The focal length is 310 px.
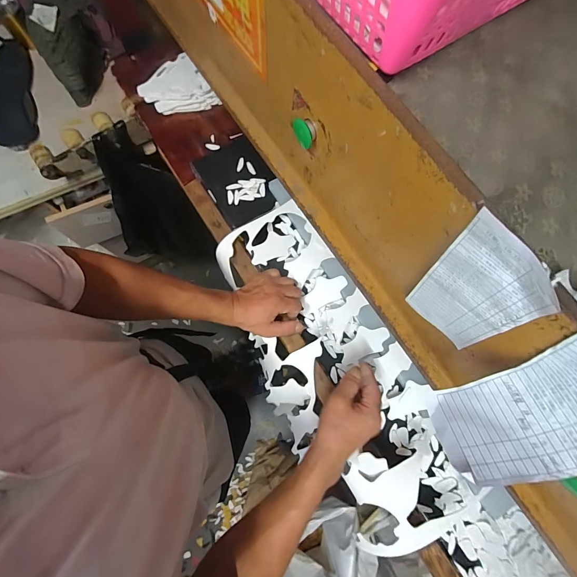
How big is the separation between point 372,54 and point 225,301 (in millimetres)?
362

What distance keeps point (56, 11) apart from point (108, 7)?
87.8 cm

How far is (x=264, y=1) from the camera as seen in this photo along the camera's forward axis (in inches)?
14.09

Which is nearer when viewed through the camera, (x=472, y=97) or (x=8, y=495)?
(x=8, y=495)

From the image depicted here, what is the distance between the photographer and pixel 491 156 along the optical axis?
29.8 cm

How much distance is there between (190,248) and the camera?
100.1cm

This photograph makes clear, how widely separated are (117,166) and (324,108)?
62.3cm

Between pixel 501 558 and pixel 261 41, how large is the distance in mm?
855

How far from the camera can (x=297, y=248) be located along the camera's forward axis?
0.622m

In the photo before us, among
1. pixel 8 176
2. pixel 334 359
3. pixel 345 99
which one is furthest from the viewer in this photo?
pixel 8 176

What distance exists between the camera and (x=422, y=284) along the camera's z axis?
0.372 metres

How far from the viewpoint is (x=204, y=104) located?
2.254 ft

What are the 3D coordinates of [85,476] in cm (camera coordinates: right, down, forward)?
(-14.3, 13.2, 22.0)

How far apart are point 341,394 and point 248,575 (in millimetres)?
224

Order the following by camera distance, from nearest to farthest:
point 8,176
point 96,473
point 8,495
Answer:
point 8,495
point 96,473
point 8,176

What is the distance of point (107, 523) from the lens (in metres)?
0.219

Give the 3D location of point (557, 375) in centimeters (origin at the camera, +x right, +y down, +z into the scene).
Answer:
(24.0, 7.8, 28.0)

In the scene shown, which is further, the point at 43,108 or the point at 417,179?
the point at 43,108

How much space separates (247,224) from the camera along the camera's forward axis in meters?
0.592

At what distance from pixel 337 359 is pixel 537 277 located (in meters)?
0.372

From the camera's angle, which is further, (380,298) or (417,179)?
(380,298)

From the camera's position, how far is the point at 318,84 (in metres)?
0.364

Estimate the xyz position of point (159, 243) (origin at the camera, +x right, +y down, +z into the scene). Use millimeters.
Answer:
(-401, -139, 973)
